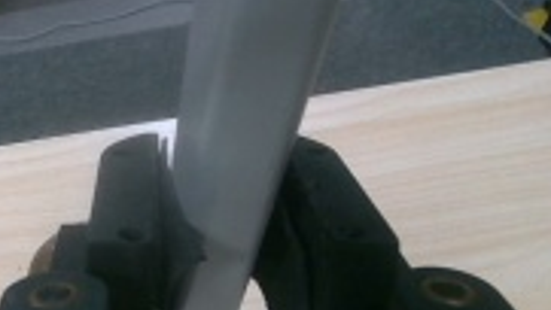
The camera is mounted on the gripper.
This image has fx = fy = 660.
<question>Depth estimate for the spot at pixel (299, 71), please.
a: 15.6 cm b: 73.6 cm c: 33.9 cm d: 7.2 cm</question>
<answer>d</answer>
<question>Identify whichever of the spot at pixel (293, 302) and the spot at pixel (522, 77) lies farther from the camera.
a: the spot at pixel (293, 302) b: the spot at pixel (522, 77)</question>
<answer>b</answer>
<question>Where along the depth axis is the spot at pixel (537, 205), counting from the camera?
a: 66.3 cm b: 101.8 cm c: 28.1 cm d: 43.2 cm</question>
<answer>c</answer>
<question>Please tell me the depth of the spot at pixel (95, 159) as seen from the camera.
a: 49.4 cm b: 119.8 cm c: 31.7 cm d: 76.9 cm</question>
<answer>c</answer>
<question>Can you tell if the spot at pixel (296, 238) is closer to the camera than the spot at pixel (470, 196)?
a: Yes b: No</question>
<answer>a</answer>
